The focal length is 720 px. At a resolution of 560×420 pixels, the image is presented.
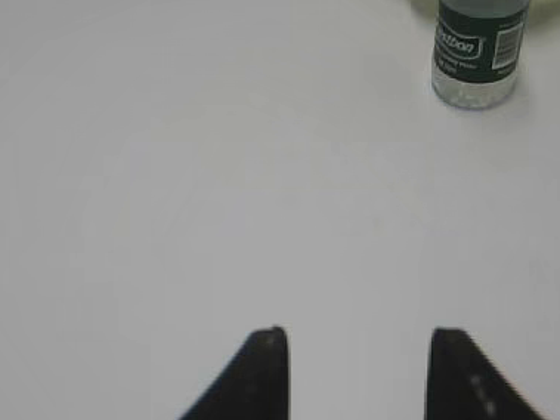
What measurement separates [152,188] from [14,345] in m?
0.123

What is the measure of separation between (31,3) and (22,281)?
284 millimetres

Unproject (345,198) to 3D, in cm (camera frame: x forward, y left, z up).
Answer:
(44.9, -4.0, 0.7)

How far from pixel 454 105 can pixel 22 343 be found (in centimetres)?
30.7

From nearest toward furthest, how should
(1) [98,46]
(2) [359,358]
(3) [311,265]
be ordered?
(2) [359,358] → (3) [311,265] → (1) [98,46]

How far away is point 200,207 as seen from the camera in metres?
0.454

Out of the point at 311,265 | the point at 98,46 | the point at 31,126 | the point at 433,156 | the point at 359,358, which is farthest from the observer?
the point at 98,46

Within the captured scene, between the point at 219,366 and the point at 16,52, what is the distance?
322 mm

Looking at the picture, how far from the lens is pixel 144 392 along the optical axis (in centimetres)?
37.7

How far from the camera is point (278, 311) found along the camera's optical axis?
1.315 feet

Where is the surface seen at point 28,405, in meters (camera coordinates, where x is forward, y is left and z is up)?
(0.379, 0.124, -0.097)

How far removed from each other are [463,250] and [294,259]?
0.322 feet

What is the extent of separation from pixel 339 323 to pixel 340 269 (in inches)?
1.38

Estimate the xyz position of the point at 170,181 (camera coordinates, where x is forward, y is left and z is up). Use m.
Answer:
(0.471, 0.069, 0.019)

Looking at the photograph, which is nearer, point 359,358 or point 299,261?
point 359,358

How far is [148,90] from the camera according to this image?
1.742 ft

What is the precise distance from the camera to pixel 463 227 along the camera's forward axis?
1.402ft

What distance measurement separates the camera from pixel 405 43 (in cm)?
54.4

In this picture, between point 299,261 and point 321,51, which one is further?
point 321,51

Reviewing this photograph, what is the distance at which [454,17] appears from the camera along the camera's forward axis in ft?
1.463

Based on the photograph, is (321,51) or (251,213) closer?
(251,213)

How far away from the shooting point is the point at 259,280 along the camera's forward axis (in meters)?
0.416

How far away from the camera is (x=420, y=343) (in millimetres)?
380
